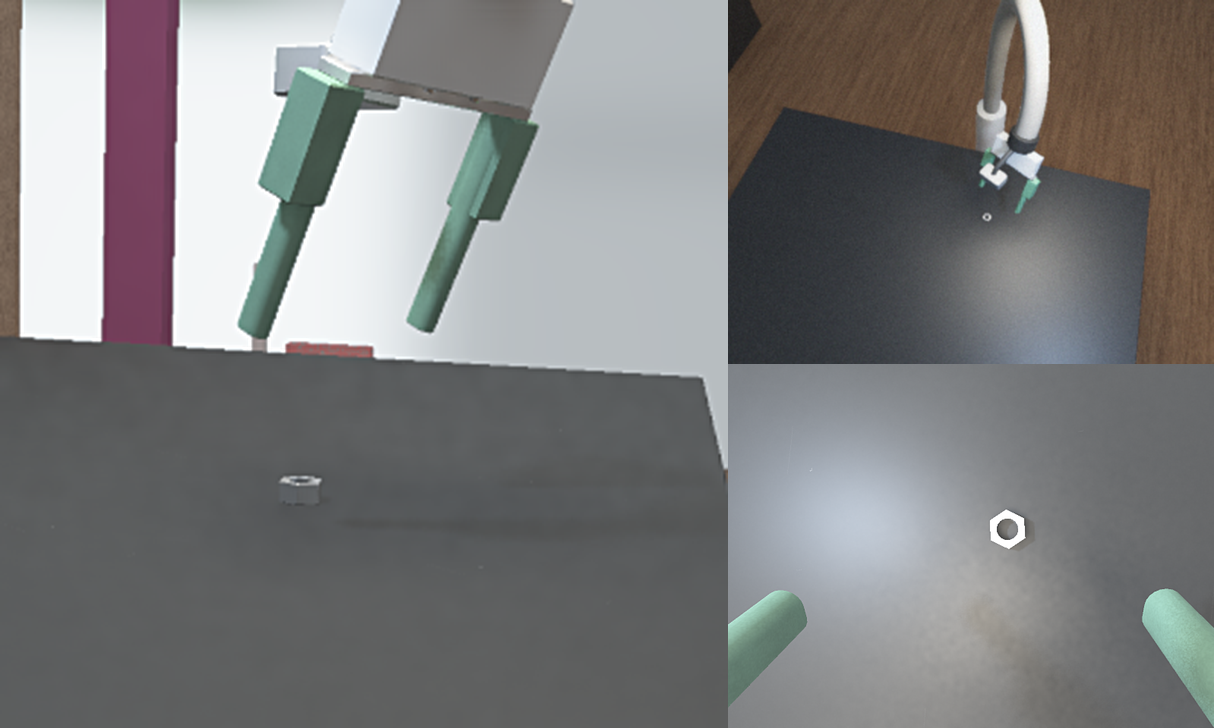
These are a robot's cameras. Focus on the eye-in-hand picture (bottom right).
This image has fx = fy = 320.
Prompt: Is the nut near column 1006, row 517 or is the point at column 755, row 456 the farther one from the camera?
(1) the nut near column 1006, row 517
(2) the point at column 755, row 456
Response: 2

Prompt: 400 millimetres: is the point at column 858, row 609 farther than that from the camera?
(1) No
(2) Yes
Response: 1

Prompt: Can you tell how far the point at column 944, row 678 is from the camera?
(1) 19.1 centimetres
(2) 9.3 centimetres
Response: 1

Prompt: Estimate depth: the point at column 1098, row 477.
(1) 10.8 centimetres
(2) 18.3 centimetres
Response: 2

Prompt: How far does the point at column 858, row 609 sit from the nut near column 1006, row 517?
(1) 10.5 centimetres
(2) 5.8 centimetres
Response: 1

